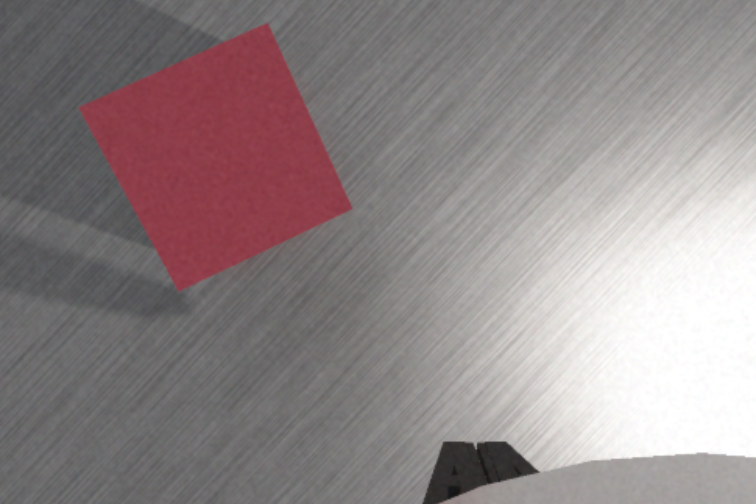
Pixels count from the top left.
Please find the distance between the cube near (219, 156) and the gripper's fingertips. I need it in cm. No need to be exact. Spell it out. seven centimetres
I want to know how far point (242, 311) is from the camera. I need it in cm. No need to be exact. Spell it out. fourteen centimetres
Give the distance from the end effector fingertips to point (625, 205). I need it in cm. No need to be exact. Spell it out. eight centimetres
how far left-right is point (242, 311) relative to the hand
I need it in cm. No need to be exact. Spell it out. left five centimetres
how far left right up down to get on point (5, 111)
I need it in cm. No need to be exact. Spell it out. left ten centimetres, up six centimetres
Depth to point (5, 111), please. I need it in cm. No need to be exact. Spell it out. twelve centimetres
